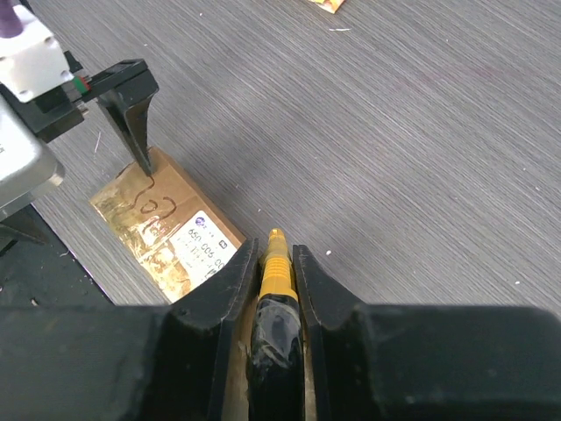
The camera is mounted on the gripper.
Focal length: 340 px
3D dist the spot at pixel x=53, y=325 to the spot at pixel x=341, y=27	407 mm
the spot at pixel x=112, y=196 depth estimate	289 mm
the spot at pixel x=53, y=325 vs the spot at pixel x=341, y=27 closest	the spot at pixel x=53, y=325
